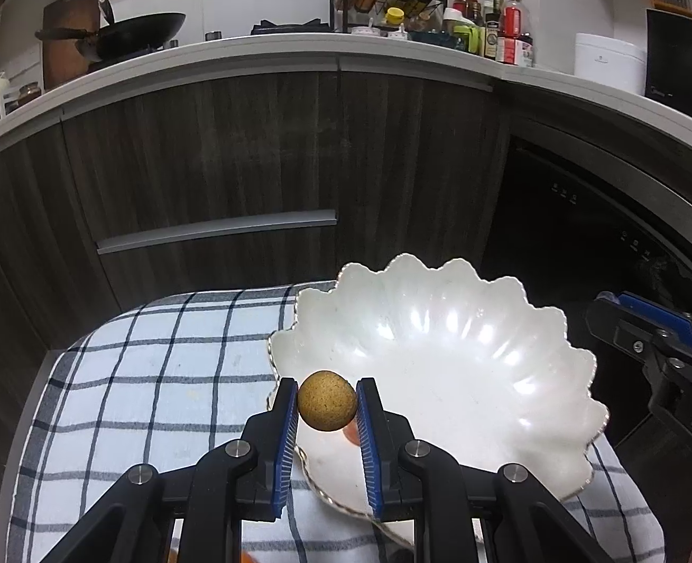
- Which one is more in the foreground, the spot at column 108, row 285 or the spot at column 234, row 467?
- the spot at column 234, row 467
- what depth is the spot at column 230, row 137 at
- about 57.0 centimeters
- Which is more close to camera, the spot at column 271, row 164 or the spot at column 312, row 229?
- the spot at column 271, row 164
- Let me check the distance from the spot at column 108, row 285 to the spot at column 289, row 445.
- about 84.0 centimeters
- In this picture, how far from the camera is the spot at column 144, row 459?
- about 20.4 centimeters
